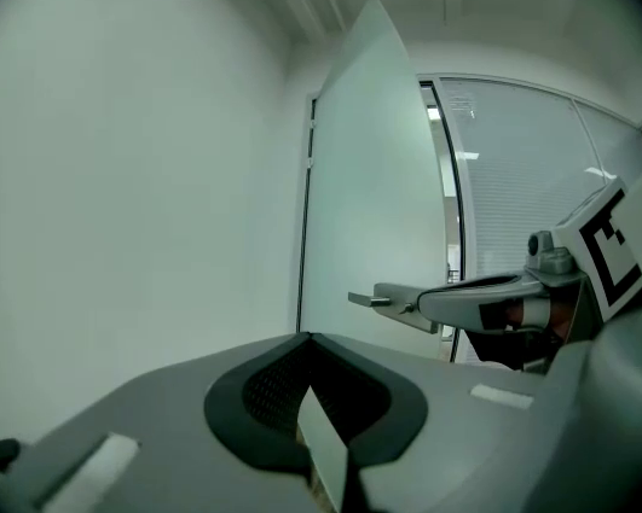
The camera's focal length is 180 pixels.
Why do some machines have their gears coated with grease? Grease cuts down friction and wear between the gear teeth as they turn against each other.
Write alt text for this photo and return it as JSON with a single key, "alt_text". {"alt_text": "Gripper-camera view of a partly open frosted glass door, with a second grey gripper at its metal handle."}
Checking: how far is the point at (372, 185) from my camera right now in inches? Roughly is fine. 36
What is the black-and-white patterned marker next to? It is next to the grey gripper device by the door handle, on the right side of the picture.
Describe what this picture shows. A wide-angle view over a grey gripper with black-edged fingers shows a frosted glass door standing ajar, with another grey gripper device at its metal handle and a white wall to the left.
